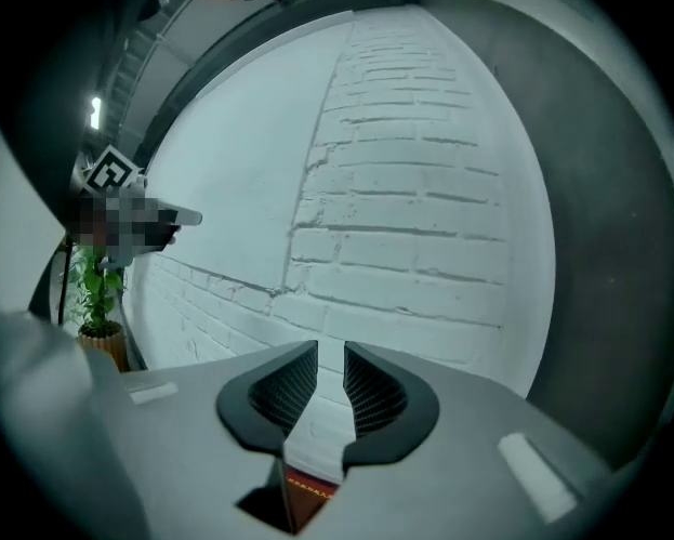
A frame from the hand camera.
I need to know: is the surface at (392, 258) nearer the camera than the surface at (230, 169) is? Answer: yes
Let me know the depth of the surface at (338, 154). In cm, please. A rough figure will do. Number only. Answer: 28
Is the surface at (367, 213) less than 10 centimetres away from where the picture was taken? Answer: no
Length of the straight line joining the surface at (230, 169) and the surface at (272, 345), in cm? A rough figure will do. Number only. Answer: 49
